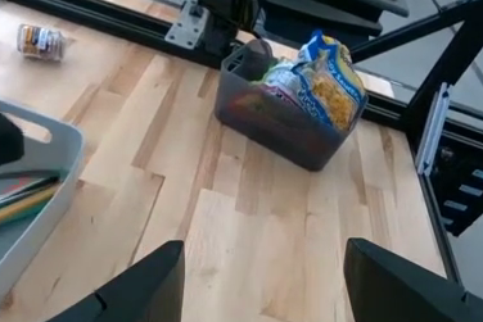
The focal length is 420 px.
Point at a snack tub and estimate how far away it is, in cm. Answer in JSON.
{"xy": [271, 121], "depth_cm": 56.3}
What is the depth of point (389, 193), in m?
0.596
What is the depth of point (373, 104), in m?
0.767
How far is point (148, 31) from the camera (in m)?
0.698
